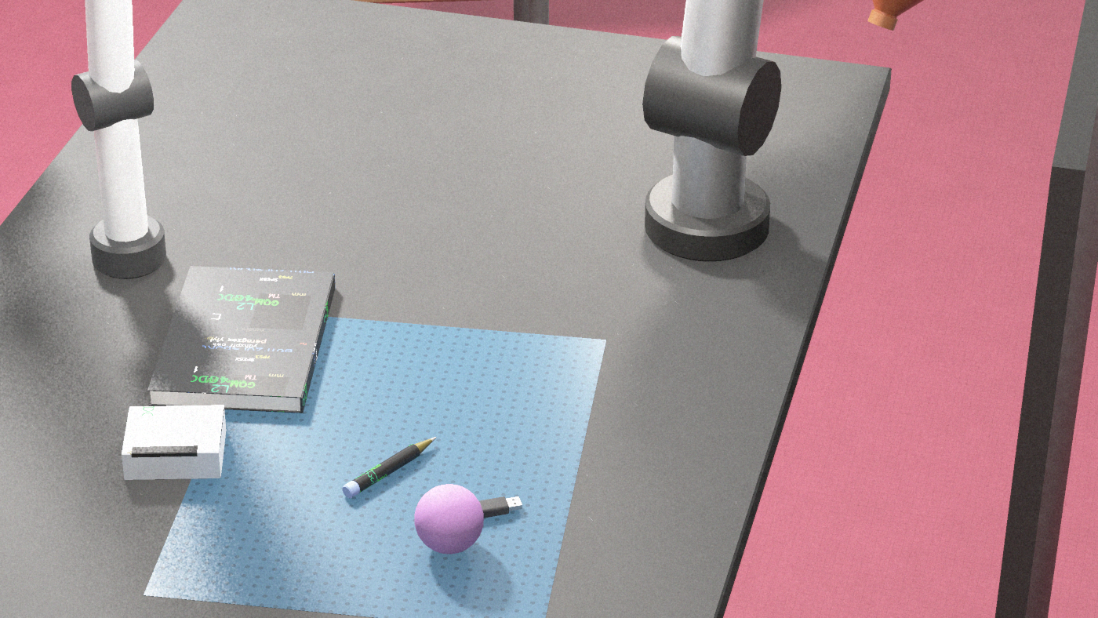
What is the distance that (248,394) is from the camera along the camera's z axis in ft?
7.652

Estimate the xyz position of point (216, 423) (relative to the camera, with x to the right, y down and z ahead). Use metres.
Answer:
(-0.284, 0.098, 2.278)

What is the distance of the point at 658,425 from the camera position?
232.5 centimetres

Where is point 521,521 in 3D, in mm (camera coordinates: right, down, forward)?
(-23, 177, 2213)

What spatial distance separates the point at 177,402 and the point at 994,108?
225.6 centimetres

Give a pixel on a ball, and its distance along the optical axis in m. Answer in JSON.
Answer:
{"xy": [449, 518], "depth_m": 2.142}

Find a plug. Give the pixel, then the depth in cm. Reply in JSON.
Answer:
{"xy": [499, 506], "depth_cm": 221.5}

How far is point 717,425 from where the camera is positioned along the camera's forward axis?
2.325 m

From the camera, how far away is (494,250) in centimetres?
255.8

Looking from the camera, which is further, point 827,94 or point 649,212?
point 827,94

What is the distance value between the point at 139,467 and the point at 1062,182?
3.102 feet

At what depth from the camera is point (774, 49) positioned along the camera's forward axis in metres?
4.465

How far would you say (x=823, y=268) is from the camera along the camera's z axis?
8.310ft

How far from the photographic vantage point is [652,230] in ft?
8.390

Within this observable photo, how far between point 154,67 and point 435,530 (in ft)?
2.954

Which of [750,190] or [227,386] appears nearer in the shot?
[227,386]

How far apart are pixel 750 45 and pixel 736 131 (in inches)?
3.23

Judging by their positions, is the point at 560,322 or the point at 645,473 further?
the point at 560,322

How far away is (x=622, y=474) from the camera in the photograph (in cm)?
226.7
